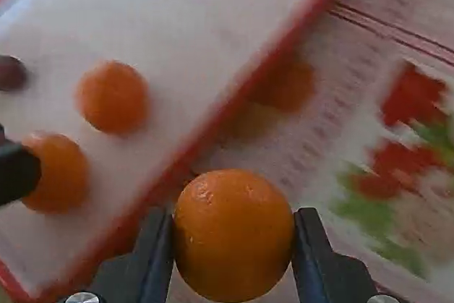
Suppose I rotate this shot 90° counterclockwise to make it portrait. Will the small citrus fruit at pixel x=63, y=186 sit higher or lower in the frame than the orange at pixel x=231, y=219?

lower

If a tape measure were stretched from the orange at pixel x=231, y=219 to the small citrus fruit at pixel x=63, y=186, which way would it unroll in the image, left or right?

left

With +z pointing forward from the camera, does the orange at pixel x=231, y=219 have the lesser z coordinate compared with the small citrus fruit at pixel x=63, y=186?

yes

